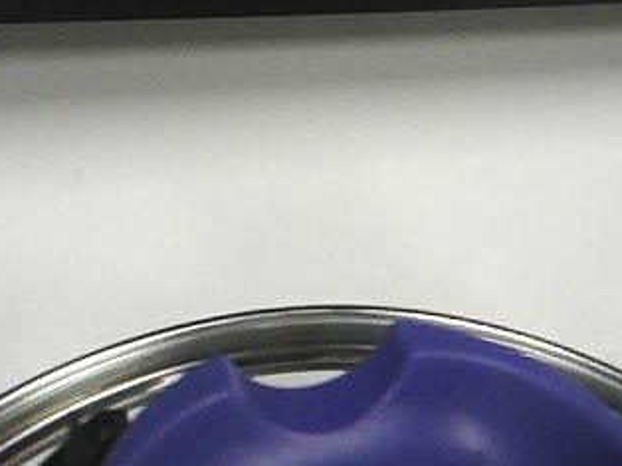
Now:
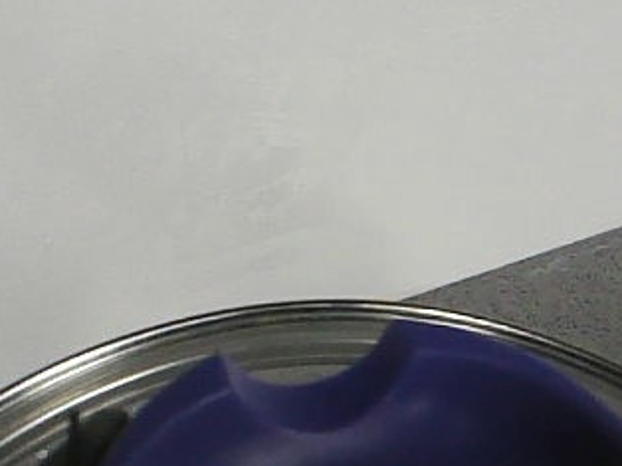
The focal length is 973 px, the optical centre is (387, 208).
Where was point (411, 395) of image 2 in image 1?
moved
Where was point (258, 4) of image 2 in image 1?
[609, 250]
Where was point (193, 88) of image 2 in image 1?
[555, 307]
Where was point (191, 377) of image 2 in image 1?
on the gripper
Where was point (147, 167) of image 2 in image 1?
hidden
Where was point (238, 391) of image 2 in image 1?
on the gripper
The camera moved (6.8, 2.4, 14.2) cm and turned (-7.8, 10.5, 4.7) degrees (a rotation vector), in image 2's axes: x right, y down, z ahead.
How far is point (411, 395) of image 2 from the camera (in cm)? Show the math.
Same point in image 1: it moved, so can't triangulate
Depth by eye: about 11.2 cm
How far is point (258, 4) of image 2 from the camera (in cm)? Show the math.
Same point in image 1: (609, 250)
Lens distortion: small
With the camera's turn undone = (609, 250) rotated by (7.8, -10.5, -4.7) degrees = (425, 107)
Shift in x = 425 - 258 = 167 px
Pixels from centre = 425 - 387 = 38 px
Depth = (focal length * move right - pixels from centre * move ahead) / shift = (973 * 6.8 - 38 * 14.2) / 167 = (6616.4 - 539.6) / 167 = 6076.8 / 167 = 36.4 cm
